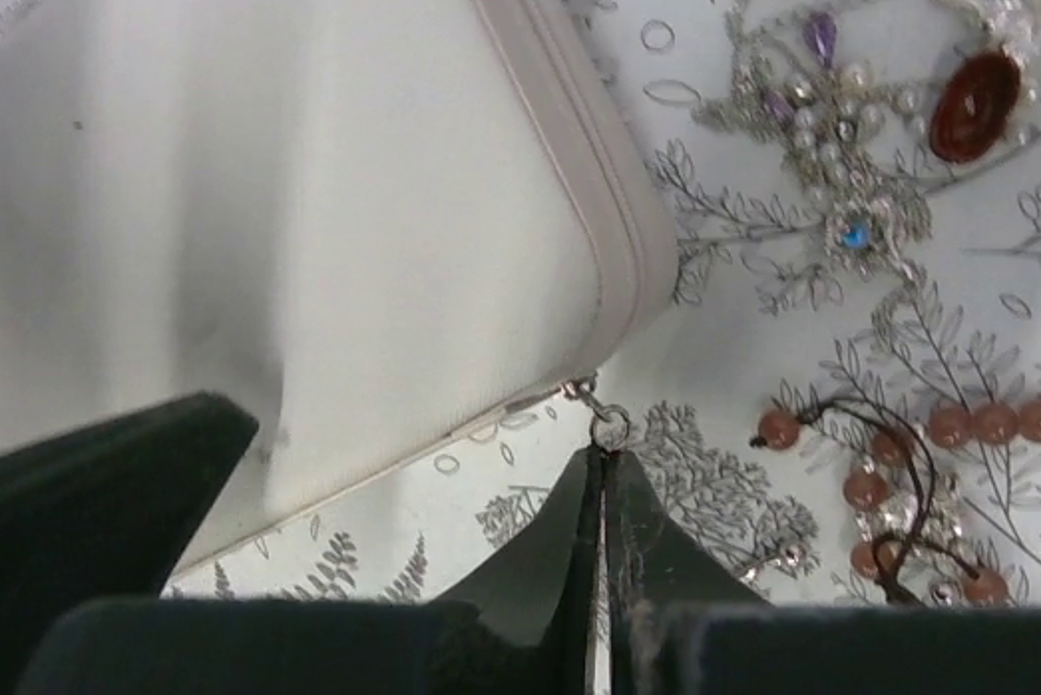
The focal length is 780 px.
(1) Quick check: width of the red stone at (982,96), in mm? Tell me briefly.
Solution: The red stone at (982,96) has a width of 12 millimetres.
(2) distance camera the red stone at (982,96)
In mm, please. Tell me briefly.
Solution: The z-distance from the camera to the red stone at (982,96) is 131 millimetres.
